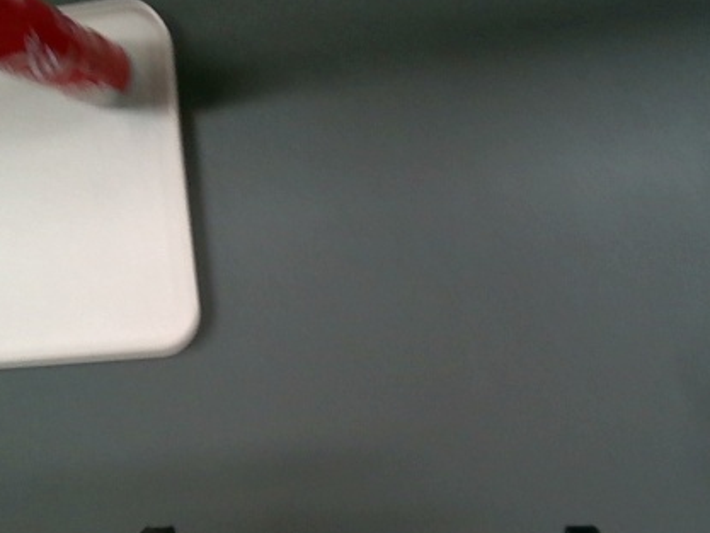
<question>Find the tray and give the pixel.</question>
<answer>(7,229)</answer>
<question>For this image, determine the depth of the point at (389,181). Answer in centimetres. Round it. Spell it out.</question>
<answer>Forty-nine centimetres</answer>
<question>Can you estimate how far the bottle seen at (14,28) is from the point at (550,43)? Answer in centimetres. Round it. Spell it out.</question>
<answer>Thirty-four centimetres</answer>
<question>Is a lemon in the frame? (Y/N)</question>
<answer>N</answer>
